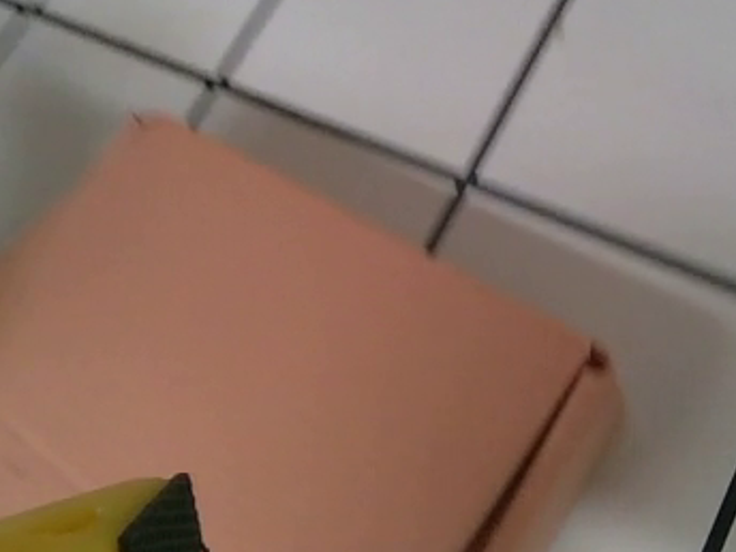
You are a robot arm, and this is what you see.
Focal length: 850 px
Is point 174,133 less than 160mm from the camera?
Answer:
no
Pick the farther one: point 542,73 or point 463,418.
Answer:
point 542,73
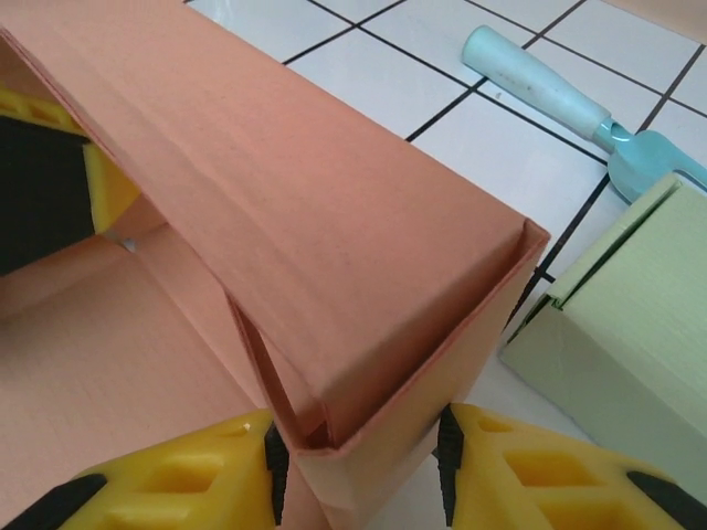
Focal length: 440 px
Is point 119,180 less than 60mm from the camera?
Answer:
no
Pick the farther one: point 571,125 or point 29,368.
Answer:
point 571,125
